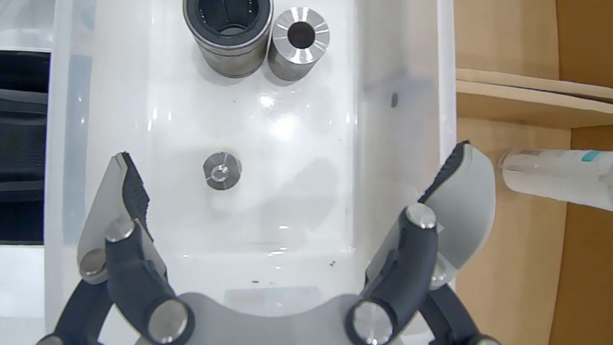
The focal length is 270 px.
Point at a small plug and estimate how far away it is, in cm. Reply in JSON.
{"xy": [222, 172], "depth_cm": 17.0}
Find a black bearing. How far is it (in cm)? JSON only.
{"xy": [229, 16], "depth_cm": 19.1}
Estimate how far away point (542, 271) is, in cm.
24.6
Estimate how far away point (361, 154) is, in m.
0.232
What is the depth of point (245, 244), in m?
0.225
